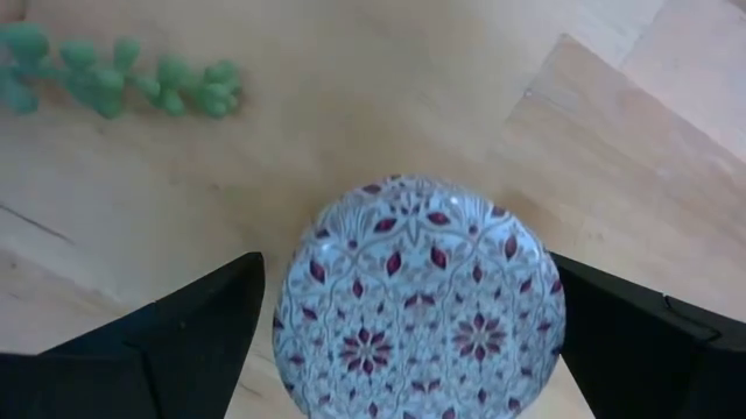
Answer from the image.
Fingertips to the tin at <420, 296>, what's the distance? It's 38 millimetres.
